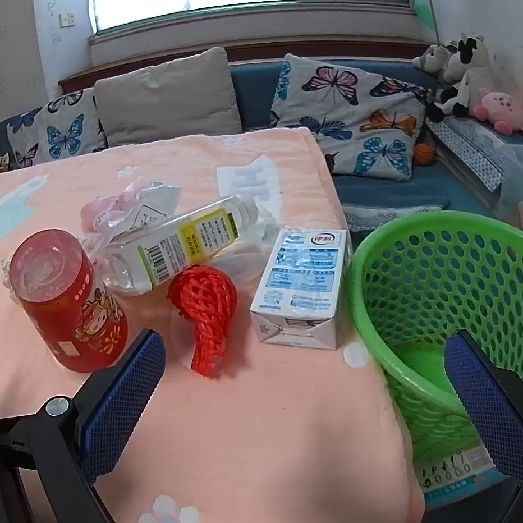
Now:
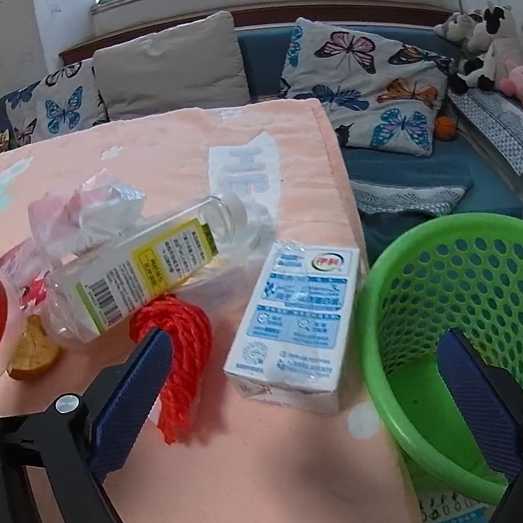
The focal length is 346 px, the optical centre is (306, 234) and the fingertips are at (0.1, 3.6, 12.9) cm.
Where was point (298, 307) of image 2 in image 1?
[303, 268]
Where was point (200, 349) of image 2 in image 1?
[229, 301]
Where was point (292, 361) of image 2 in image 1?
[301, 301]
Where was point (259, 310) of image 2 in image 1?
[274, 271]
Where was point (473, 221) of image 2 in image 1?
[439, 217]
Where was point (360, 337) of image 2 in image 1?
[349, 296]
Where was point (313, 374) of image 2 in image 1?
[317, 308]
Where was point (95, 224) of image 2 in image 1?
[149, 203]
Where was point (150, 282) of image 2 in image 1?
[190, 252]
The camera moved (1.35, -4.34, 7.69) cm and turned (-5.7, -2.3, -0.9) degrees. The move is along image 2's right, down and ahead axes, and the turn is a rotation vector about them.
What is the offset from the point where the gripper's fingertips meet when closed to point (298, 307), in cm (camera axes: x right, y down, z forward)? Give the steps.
In image 1: (303, 268)
Lens distortion: small
With the camera's turn undone = (303, 268) rotated by (5.7, 2.3, 0.9) degrees = (317, 234)
Disparity in y = 234 - 307 = -73 px
Pixels from centre = 234 - 234 = 0 px
Depth = (focal length * move down - pixels from centre * move ahead) / disparity = (346 * (-4.34) - 0 * 7.69) / (-73) = (-1501.64 - 0) / (-73) = -1501.64 / (-73) = 20.6 cm
Right of the camera = (x - centre x) * depth / focal length = (298 - 306) * 20.6 / 346 = -0.5 cm
Down from the camera = (y - centre y) * depth / focal length = (307 - 234) * 20.6 / 346 = 4.3 cm
From the fingertips = (right, down, depth) - fingertips = (-0.5, 4.3, 20.6) - (0.1, 3.6, 12.9) = (-0.6, 0.7, 7.7) cm
Between the fingers? no
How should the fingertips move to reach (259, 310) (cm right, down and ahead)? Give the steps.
In image 1: (274, 271)
Lens distortion: small
With the camera's turn undone = (274, 271) rotated by (5.7, 2.3, 0.9) degrees = (288, 236)
Disparity in y = 236 - 310 = -74 px
Pixels from centre = 236 - 234 = 2 px
Depth = (focal length * move down - pixels from centre * move ahead) / disparity = (346 * (-4.34) - 2 * 7.69) / (-74) = (-1501.64 - 15.38) / (-74) = -1517.02 / (-74) = 20.5 cm
Right of the camera = (x - centre x) * depth / focal length = (259 - 306) * 20.5 / 346 = -2.8 cm
Down from the camera = (y - centre y) * depth / focal length = (310 - 234) * 20.5 / 346 = 4.5 cm
From the fingertips = (right, down, depth) - fingertips = (-2.8, 4.5, 20.5) - (0.1, 3.6, 12.9) = (-2.9, 0.9, 7.6) cm
Between the fingers? no
